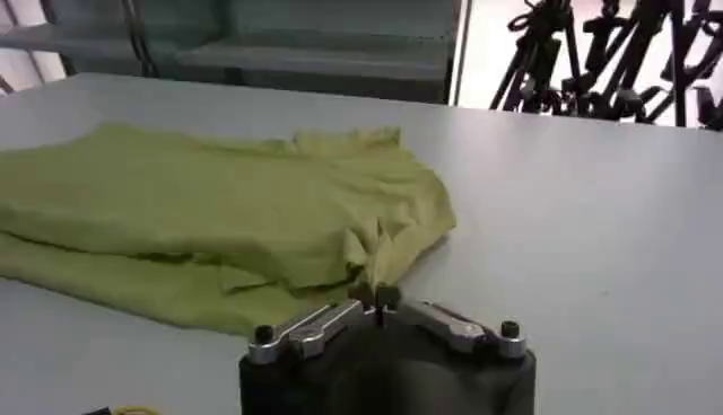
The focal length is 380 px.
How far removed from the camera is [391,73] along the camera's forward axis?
3.570ft

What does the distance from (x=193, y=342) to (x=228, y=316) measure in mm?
29

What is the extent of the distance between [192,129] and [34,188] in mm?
212

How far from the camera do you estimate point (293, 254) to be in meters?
0.28

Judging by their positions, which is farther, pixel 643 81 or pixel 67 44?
pixel 67 44

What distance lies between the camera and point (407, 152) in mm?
467

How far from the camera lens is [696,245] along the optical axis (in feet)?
1.11

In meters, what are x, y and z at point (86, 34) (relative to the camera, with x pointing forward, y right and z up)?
(1.491, -1.126, 0.726)

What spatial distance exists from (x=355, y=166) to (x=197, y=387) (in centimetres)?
27.9

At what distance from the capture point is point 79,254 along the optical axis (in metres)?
0.32

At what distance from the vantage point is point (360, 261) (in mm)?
269

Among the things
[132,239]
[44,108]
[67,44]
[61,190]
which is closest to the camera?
[132,239]

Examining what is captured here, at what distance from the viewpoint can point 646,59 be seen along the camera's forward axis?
121.6 cm

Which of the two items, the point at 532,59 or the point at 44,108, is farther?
the point at 532,59

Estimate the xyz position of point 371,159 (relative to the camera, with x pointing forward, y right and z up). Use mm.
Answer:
(452, 6, 66)

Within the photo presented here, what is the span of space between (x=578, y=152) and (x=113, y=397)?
0.54 m

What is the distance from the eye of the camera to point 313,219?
350 mm
